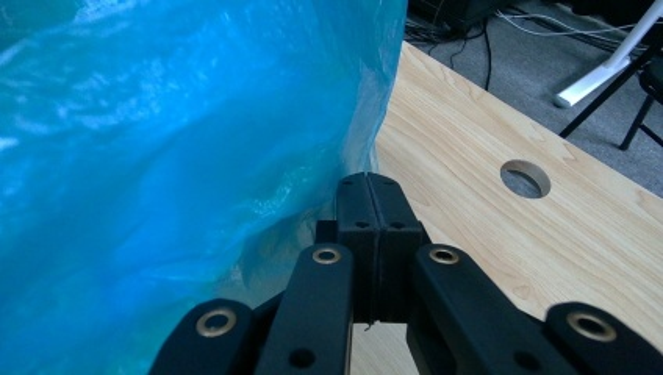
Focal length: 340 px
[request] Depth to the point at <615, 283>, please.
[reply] 28.1 cm
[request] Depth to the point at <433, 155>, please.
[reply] 35.9 cm
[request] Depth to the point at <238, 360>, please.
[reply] 5.2 cm
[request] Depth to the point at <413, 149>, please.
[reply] 36.3 cm
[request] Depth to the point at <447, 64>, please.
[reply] 146.3 cm
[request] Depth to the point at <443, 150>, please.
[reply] 36.3 cm
